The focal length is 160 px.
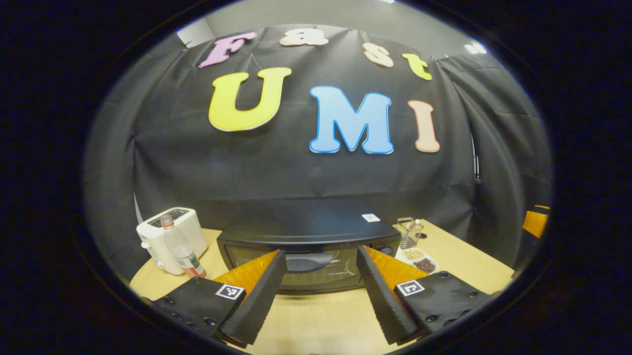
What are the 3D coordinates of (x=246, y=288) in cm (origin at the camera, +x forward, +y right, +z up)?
(7.0, -4.4, -7.7)

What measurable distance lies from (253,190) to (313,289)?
1.550ft

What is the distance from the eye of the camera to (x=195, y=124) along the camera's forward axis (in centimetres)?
49.5

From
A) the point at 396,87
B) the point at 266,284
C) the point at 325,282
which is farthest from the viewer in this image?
the point at 396,87

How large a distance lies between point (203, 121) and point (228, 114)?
125 millimetres

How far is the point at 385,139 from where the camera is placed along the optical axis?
0.638 metres

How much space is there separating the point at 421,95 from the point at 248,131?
98.4 centimetres

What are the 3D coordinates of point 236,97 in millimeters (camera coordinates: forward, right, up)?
(521, -336, 400)

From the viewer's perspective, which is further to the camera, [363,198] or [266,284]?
[363,198]

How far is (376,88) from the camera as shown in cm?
61.8

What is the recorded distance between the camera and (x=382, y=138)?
24.98 inches

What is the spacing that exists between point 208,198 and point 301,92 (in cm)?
65.4

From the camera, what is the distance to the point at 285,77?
545 mm

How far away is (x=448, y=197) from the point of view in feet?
2.511

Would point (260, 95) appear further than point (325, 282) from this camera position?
Yes

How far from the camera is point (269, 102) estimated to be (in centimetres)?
53.7

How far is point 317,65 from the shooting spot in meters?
0.562

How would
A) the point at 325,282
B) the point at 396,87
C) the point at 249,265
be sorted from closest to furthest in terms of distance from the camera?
the point at 249,265 → the point at 325,282 → the point at 396,87

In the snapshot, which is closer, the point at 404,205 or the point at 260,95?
the point at 260,95

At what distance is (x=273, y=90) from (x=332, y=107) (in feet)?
0.857

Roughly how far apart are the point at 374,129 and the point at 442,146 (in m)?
0.524

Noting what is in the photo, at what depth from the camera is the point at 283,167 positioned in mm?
600

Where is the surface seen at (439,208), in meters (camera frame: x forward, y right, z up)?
(0.762, 0.780, -0.196)
